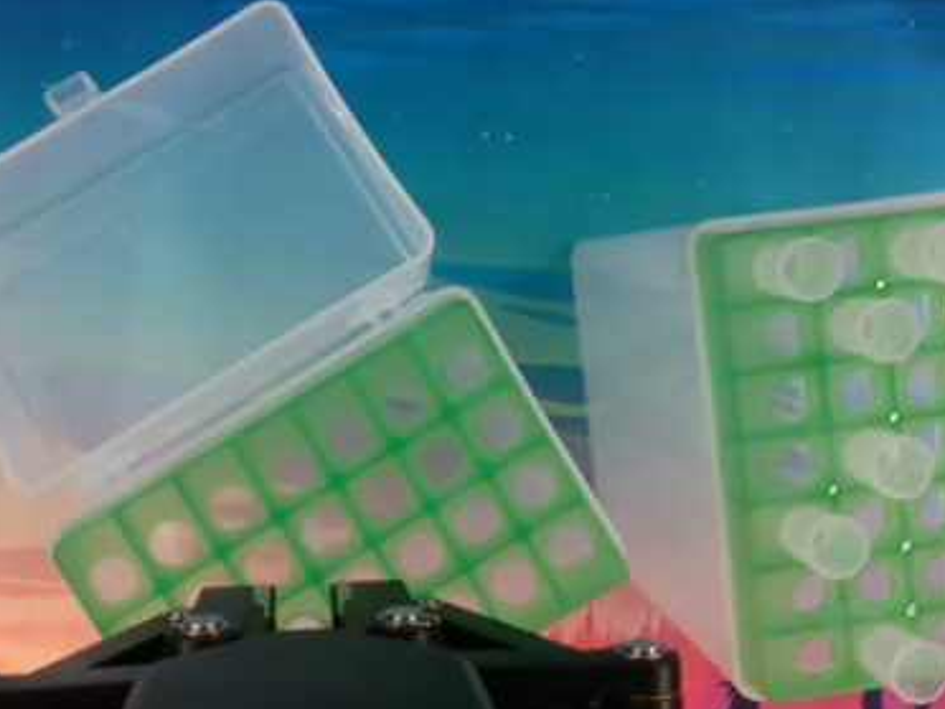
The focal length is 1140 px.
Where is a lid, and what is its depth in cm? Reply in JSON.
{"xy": [189, 237], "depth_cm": 41.4}
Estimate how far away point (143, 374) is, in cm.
41.5
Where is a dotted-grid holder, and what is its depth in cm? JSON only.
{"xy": [798, 395], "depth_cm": 29.1}
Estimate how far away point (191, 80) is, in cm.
41.2
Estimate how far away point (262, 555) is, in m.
0.286
